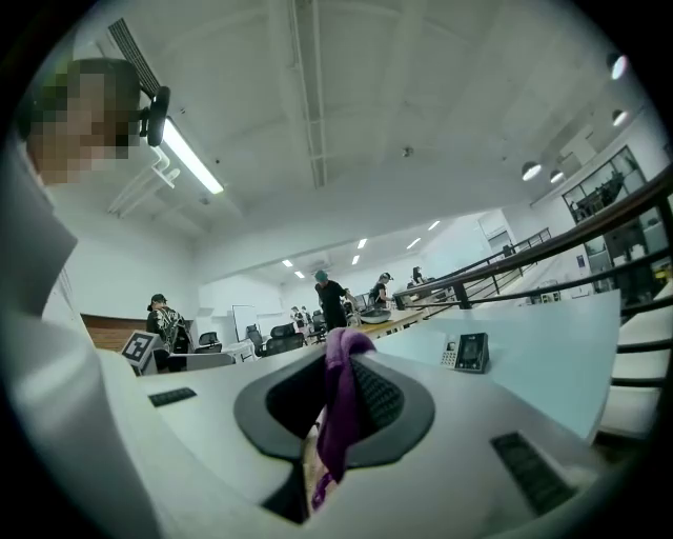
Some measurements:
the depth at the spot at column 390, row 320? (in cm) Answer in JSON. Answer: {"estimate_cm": 180.8}
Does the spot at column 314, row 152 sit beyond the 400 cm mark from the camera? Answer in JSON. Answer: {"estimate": false}
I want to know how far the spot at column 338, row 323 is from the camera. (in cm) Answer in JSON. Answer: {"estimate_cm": 234.7}
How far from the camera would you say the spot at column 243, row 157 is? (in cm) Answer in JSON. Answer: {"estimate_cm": 193.2}
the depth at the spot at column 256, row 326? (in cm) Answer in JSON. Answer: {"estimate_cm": 422.9}
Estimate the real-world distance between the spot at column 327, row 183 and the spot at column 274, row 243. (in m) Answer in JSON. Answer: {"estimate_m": 1.584}
